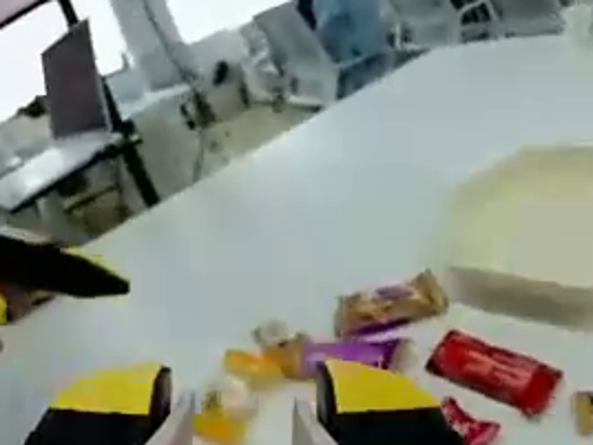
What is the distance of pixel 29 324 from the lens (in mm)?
504

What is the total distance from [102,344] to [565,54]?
881mm

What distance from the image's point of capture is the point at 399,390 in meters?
0.10

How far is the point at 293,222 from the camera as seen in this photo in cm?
54.3

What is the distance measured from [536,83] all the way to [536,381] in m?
0.59

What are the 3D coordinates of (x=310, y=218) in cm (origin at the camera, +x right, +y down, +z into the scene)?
(1.7, -0.5, 53.8)

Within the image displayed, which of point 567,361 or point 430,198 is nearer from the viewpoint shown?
point 567,361

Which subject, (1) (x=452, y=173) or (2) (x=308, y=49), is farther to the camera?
(2) (x=308, y=49)

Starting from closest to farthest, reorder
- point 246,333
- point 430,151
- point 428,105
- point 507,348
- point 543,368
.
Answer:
point 543,368, point 507,348, point 246,333, point 430,151, point 428,105

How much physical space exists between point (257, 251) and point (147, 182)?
2.078ft

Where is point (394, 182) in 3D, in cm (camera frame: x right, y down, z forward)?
(11.6, -4.5, 54.4)

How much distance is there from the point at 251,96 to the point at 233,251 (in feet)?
15.64

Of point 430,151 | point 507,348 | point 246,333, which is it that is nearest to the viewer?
point 507,348

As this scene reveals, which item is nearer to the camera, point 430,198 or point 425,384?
point 425,384

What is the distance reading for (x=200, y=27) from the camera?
4.81 m

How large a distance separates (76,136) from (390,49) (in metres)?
1.54

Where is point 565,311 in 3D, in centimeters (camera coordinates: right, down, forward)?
(18.4, 6.7, 28.1)

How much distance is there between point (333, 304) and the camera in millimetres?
385

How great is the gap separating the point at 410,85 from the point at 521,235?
0.62m

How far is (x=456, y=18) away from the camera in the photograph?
219.0 centimetres

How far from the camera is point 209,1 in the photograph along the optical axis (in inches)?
189.92

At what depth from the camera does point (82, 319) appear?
0.48 m

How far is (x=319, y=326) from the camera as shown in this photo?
14.33 inches
